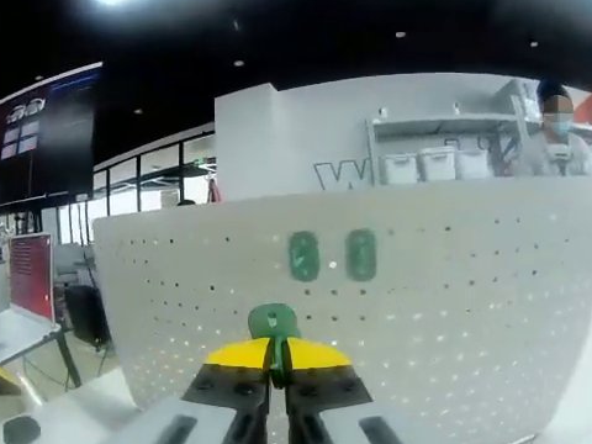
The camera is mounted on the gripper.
Am I right that the spot at pixel <312, 248> is closer to the camera than the spot at pixel <387, 136>, or not?
yep
I want to know how far the spot at pixel <311, 152> is from the camera. (in meters)
~2.77 metres
What's the distance to the spot at pixel <338, 104> from the camera position? (in meters)
~2.65 metres
how far between the spot at pixel <338, 104> and the spot at pixel <487, 202>
(in meters)
~2.80 metres
